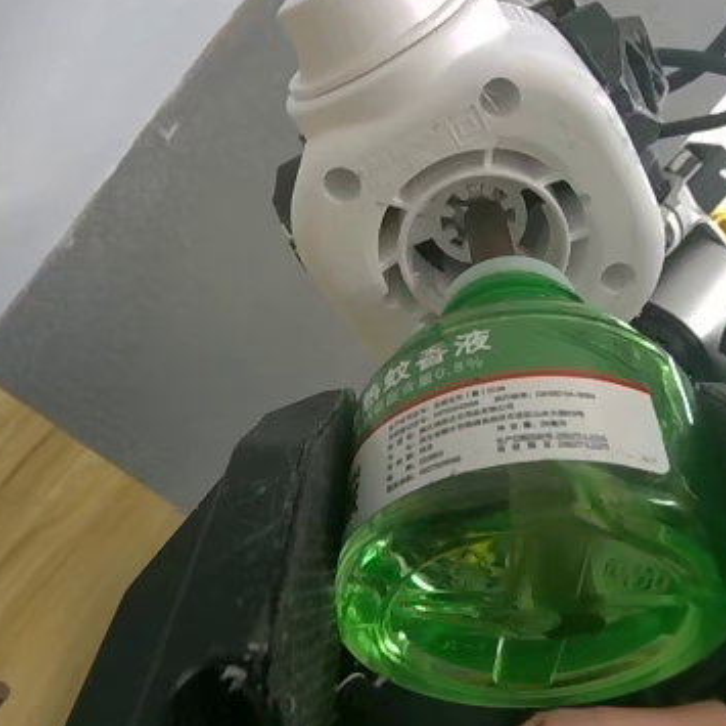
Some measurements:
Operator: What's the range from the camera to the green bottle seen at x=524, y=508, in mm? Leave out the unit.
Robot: 74
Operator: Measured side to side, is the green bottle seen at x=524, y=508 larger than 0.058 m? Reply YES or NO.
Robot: NO
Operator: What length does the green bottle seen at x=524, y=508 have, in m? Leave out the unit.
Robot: 0.053
